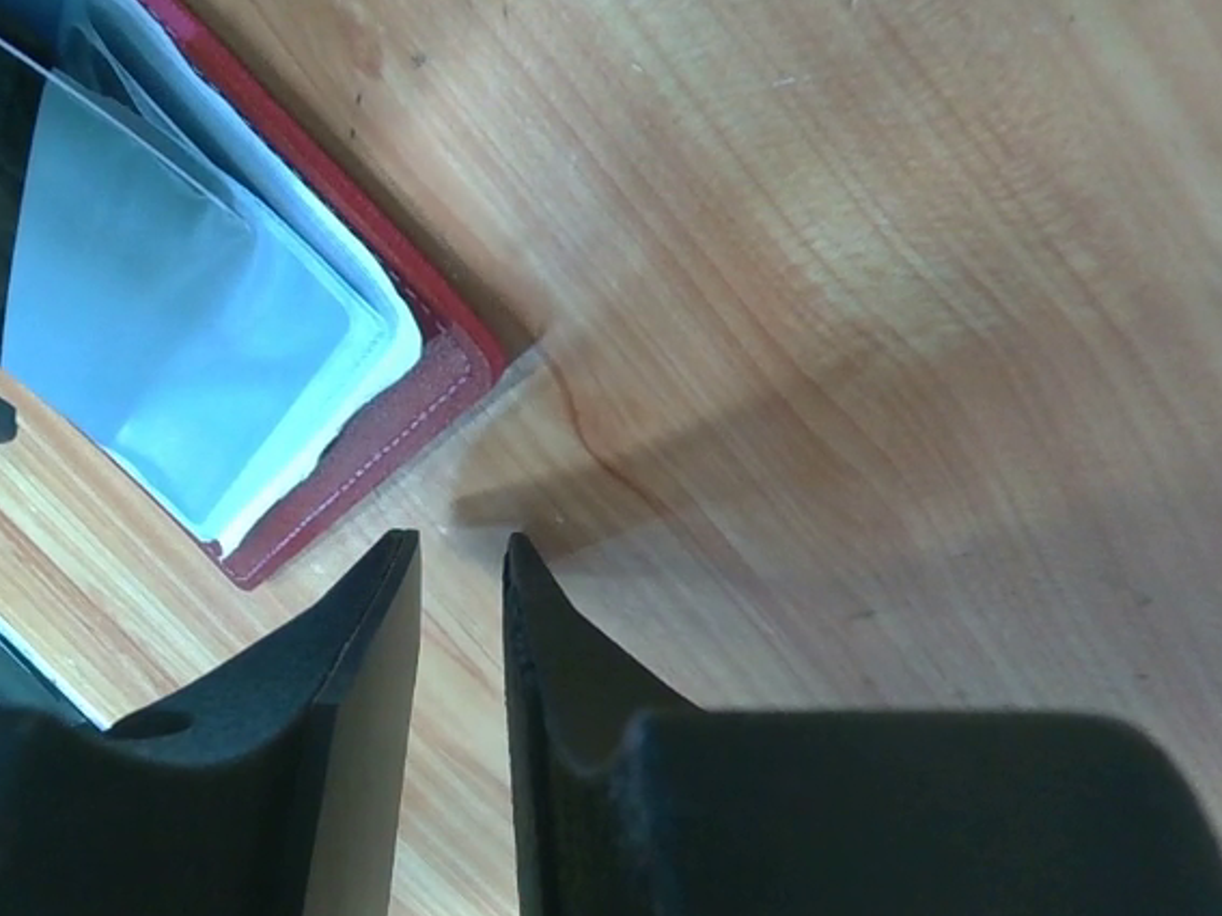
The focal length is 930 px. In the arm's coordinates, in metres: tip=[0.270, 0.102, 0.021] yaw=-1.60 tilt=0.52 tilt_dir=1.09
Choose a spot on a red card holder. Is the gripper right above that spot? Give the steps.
Red card holder: at (389, 434)
Going straight down, the gripper lands at: (473, 529)
Error right in the image ≈ -0.011 m
Error up in the image ≈ 0.021 m
Image right, in the arm's axes = (cos(yaw), sin(yaw)) = (cos(-1.60), sin(-1.60)) = (-0.029, -1.000)
Image up, in the arm's axes = (-sin(yaw), cos(yaw)) = (1.000, -0.029)
Move = error right × image right + error up × image up = -0.011 × (-0.029, -1.000) + 0.021 × (1.000, -0.029) = (0.021, 0.010) m
New position = tip + move = (0.270, 0.102) + (0.021, 0.010) = (0.291, 0.112) m
Length of the move = √(0.021² + 0.010²) = 0.023 m
Lined up (within 0.02 m)? 0.023 ≥ 0.02, so no
